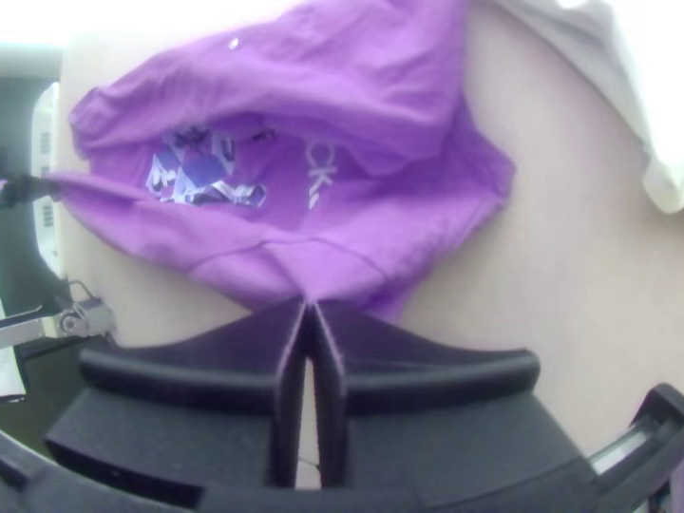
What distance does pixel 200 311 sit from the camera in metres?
0.39

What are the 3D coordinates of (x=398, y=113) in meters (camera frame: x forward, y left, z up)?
(0.176, -0.034, 0.082)

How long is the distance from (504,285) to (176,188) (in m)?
0.34

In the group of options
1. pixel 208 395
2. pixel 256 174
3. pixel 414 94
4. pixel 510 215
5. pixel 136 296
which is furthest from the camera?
pixel 136 296

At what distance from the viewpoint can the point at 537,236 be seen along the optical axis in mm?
208

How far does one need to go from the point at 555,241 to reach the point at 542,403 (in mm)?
147

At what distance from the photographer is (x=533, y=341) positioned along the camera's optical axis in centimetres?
22.6

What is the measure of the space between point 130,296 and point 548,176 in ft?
1.95

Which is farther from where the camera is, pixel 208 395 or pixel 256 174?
pixel 256 174

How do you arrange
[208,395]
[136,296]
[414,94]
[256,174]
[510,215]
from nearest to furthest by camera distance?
[208,395], [414,94], [510,215], [256,174], [136,296]

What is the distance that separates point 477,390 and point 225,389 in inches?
1.39

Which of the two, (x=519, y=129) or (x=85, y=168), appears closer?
(x=519, y=129)

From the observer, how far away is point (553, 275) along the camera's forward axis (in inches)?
8.22

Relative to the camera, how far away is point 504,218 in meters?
0.21

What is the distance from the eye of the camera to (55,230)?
64.7 centimetres

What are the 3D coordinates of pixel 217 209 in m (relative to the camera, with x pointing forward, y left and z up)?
(0.301, 0.122, 0.045)

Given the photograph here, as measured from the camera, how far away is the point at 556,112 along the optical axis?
0.18 m

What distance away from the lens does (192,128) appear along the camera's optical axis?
11.43 inches

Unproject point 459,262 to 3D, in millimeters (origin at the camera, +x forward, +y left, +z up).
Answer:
(239, -90, -6)

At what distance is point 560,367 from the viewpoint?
21.8 centimetres

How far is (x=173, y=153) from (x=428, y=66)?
0.29 meters

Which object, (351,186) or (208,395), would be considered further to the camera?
(351,186)

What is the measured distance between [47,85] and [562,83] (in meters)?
1.11
